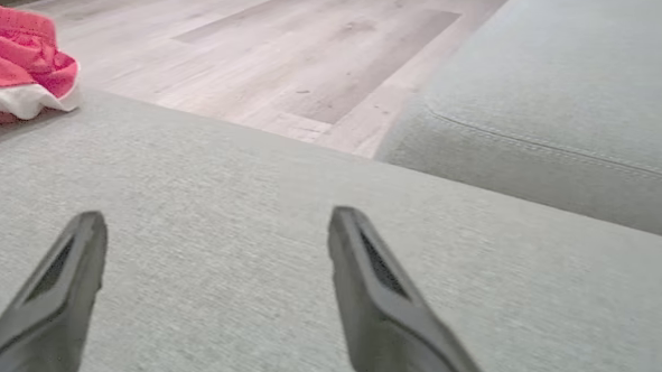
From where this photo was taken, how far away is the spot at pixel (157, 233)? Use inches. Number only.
10.8

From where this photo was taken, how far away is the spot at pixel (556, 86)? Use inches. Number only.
23.6

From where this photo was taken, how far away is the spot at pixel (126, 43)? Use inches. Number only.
67.3

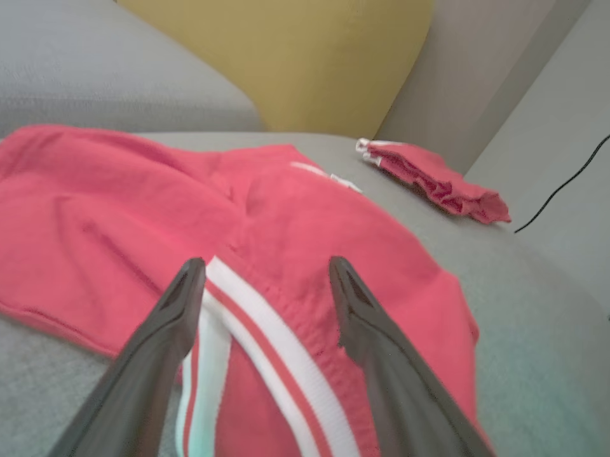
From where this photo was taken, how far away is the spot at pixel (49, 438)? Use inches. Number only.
3.4

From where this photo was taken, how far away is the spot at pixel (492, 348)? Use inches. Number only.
9.1

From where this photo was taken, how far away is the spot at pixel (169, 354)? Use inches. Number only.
2.7

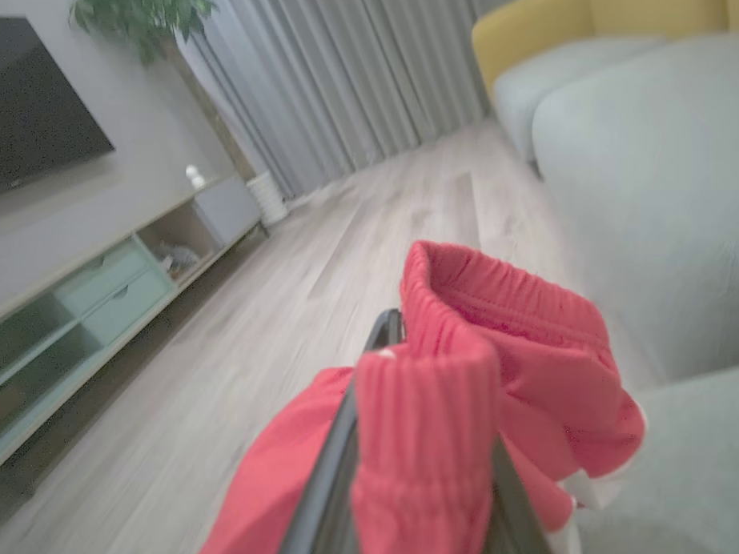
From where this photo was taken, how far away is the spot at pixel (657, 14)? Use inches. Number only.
52.6

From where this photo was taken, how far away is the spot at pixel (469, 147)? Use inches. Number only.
99.3

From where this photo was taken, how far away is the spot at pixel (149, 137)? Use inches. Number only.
103.7

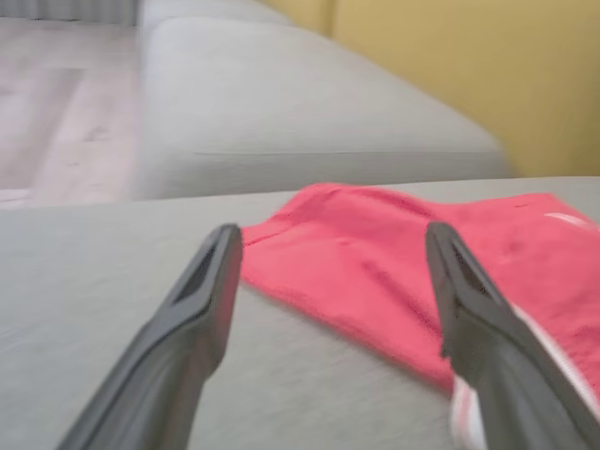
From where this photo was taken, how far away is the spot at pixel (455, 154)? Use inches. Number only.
27.3

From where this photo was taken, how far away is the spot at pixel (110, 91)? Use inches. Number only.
73.9

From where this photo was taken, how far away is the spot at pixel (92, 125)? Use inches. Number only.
60.9

